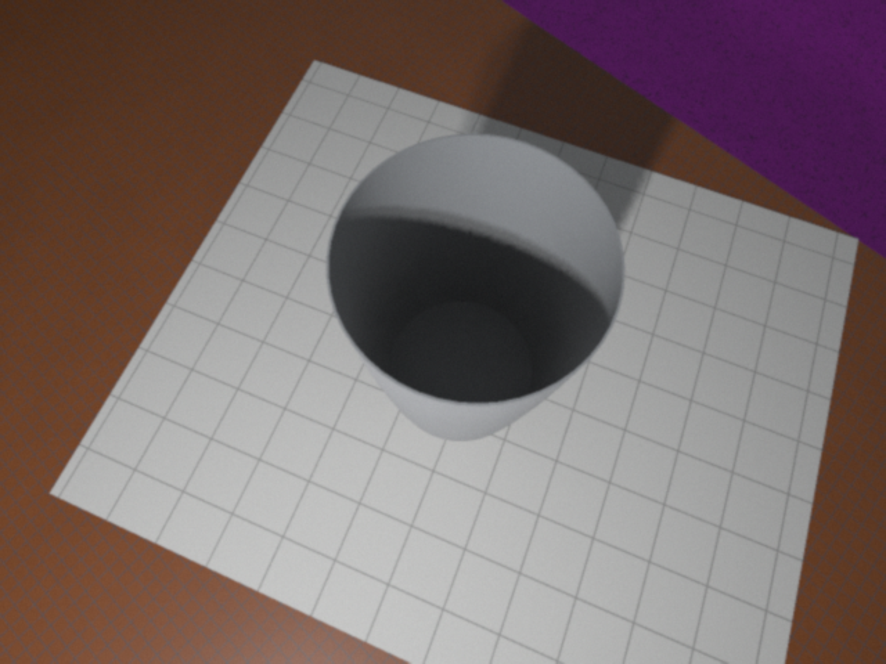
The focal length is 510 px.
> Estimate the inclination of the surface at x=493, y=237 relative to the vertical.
2 degrees
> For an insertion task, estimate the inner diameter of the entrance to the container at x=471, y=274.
5 inches
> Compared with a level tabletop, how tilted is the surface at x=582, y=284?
89 degrees
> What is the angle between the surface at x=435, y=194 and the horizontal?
89 degrees
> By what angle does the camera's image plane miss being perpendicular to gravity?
18 degrees
